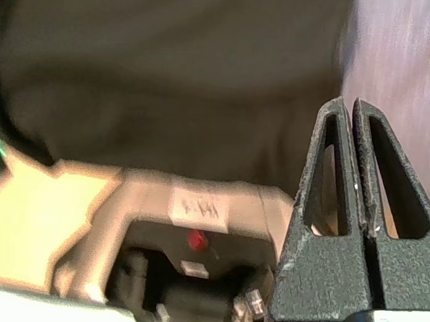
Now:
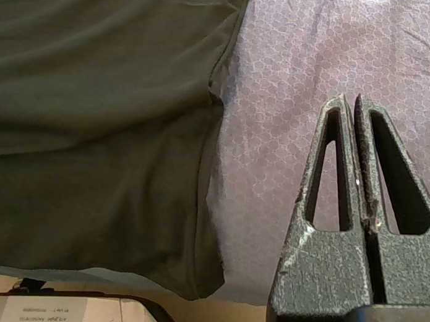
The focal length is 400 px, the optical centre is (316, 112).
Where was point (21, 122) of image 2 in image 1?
[176, 86]
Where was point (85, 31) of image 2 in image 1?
out of view
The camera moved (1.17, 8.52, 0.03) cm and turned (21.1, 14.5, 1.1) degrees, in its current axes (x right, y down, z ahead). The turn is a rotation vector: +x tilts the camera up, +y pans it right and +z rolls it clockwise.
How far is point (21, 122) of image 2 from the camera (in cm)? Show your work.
In image 1: (176, 86)
Lens distortion: small
Without the rotation = (176, 86) rotated by (-21.1, -14.5, -1.1) degrees = (37, 250)
Parallax in y = 250 − 122 = 128 px
Pixels from centre = 250 − 112 = 138 px
Depth = (focal length × move down − pixels from centre × move ahead) ÷ parallax = (400 × 8.52 − 138 × 0.03) ÷ 128 = (3408 − 4.14) ÷ 128 = 3403.86 ÷ 128 = 26.6 cm
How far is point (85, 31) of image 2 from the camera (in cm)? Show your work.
In image 1: out of view, so can't triangulate
Depth ≈ 29.9 cm
